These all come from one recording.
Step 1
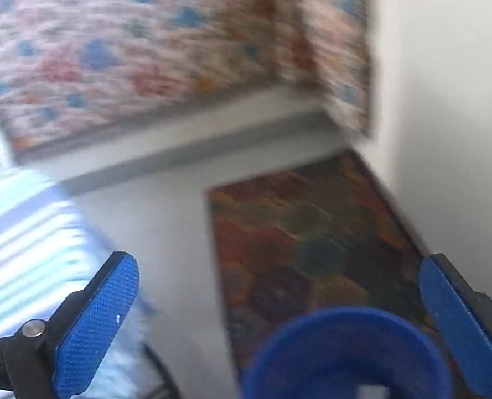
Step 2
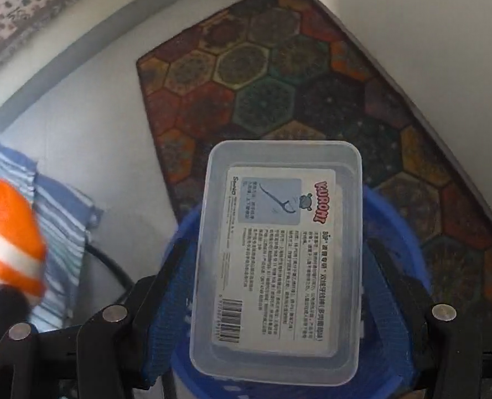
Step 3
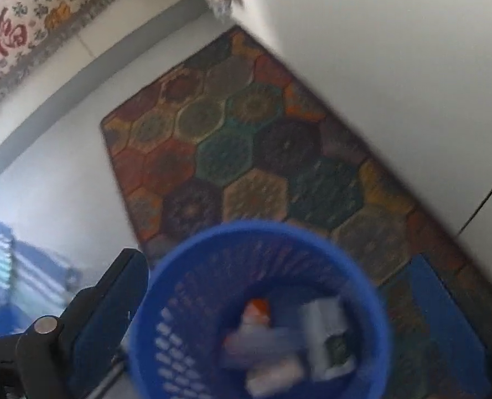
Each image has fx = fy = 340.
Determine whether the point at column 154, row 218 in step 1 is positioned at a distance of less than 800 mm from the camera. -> no
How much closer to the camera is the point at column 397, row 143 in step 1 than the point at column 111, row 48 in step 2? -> 276 mm
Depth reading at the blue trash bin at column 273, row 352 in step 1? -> 442 mm
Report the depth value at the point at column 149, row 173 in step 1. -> 1154 mm
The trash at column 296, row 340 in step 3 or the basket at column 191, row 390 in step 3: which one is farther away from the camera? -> the trash
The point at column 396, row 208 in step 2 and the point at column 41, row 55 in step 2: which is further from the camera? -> the point at column 41, row 55 in step 2
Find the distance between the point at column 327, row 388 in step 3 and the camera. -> 420 mm
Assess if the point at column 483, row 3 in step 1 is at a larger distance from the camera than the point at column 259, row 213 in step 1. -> no
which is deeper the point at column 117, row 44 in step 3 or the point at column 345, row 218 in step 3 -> the point at column 117, row 44 in step 3
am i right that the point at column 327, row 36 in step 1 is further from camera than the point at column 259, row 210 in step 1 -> no
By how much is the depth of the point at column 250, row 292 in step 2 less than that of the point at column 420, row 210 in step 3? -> 417 mm
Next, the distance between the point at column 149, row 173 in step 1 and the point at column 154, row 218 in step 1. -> 213 mm
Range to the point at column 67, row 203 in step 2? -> 576 mm
